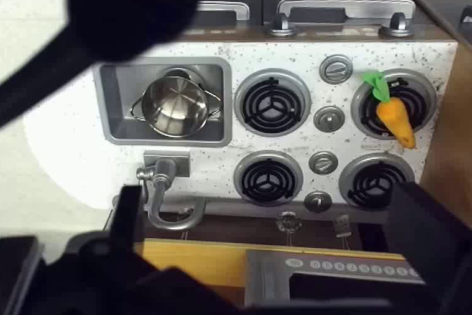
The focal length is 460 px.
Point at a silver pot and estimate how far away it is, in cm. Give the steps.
Pixel: (175, 108)
Opposite edges: (152, 82), (198, 130)
Apparent span = sqrt((198 - 152)^2 + (130 - 82)^2) = 66 px
Actual span ≈ 12.0 cm
Depth = focal length * actual span / apparent span = 460 * 12.0 / 66 = 83.6 cm
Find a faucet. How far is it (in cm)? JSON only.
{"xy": [147, 171], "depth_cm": 93.3}
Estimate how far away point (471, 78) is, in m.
0.662
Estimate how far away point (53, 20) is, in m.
1.210
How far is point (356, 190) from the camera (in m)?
0.872
